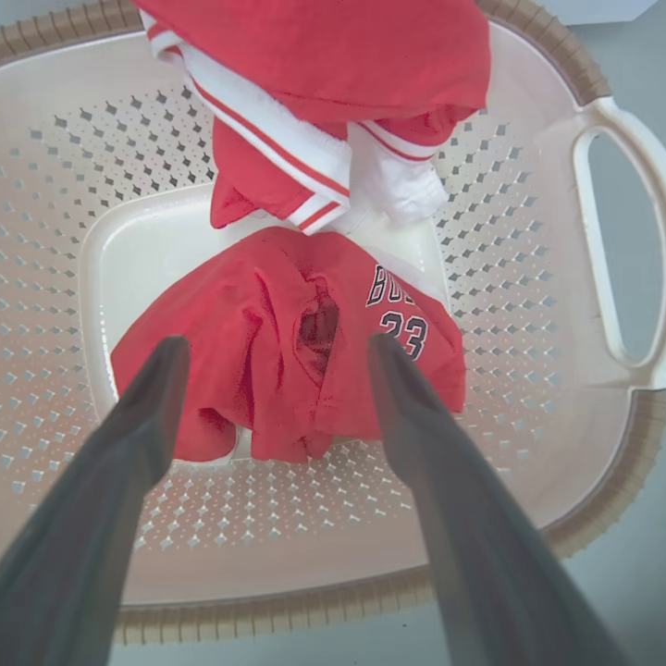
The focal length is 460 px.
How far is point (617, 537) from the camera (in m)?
0.329
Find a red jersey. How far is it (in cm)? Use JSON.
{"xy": [273, 305], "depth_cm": 21.9}
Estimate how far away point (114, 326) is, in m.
0.319
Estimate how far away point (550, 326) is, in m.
0.224
